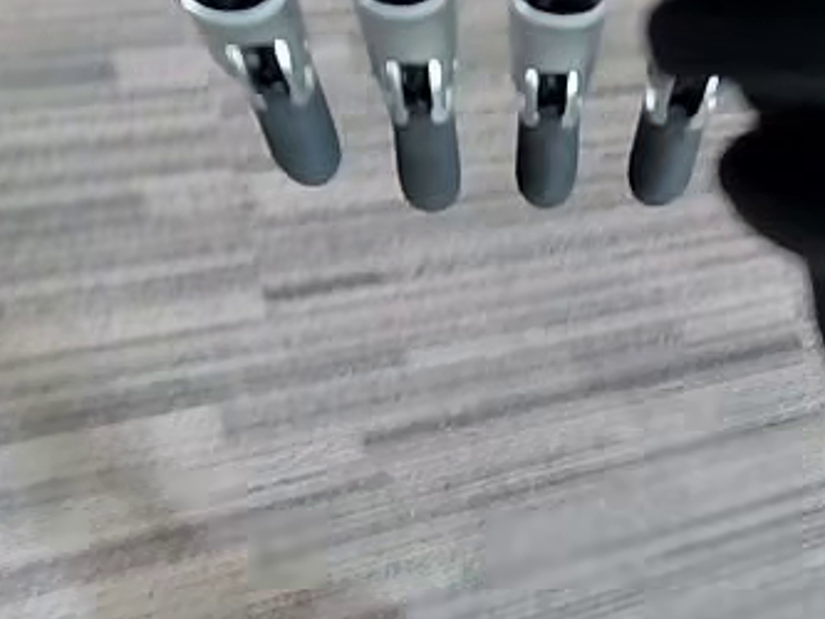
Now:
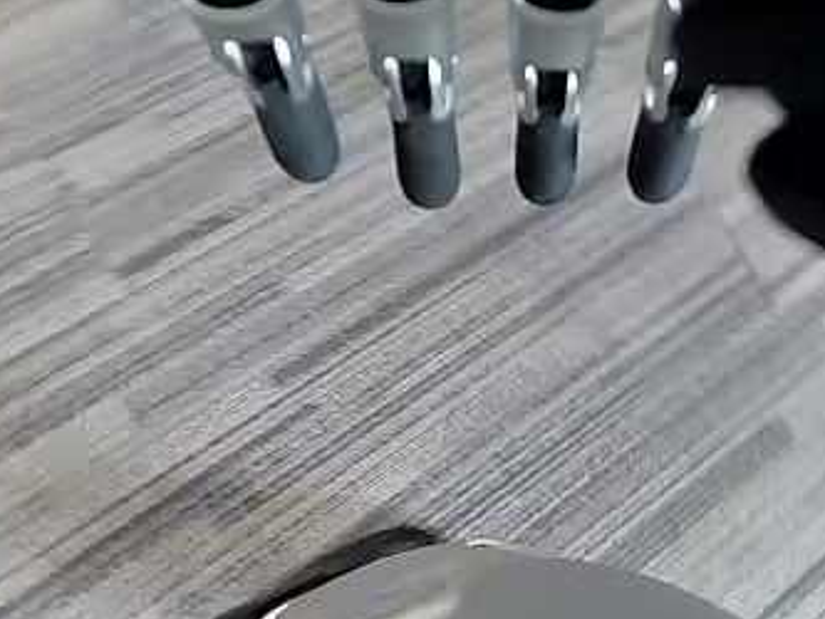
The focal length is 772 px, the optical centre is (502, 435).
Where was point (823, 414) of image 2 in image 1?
out of view
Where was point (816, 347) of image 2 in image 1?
out of view
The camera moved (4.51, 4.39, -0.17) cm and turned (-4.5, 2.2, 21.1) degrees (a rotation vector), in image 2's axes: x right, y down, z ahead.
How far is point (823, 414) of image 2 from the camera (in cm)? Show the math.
Match in image 1: out of view, so can't triangulate
Estimated depth ≈ 71.5 cm
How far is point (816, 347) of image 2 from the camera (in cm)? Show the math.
Match in image 1: out of view, so can't triangulate
Estimated depth ≈ 72.0 cm
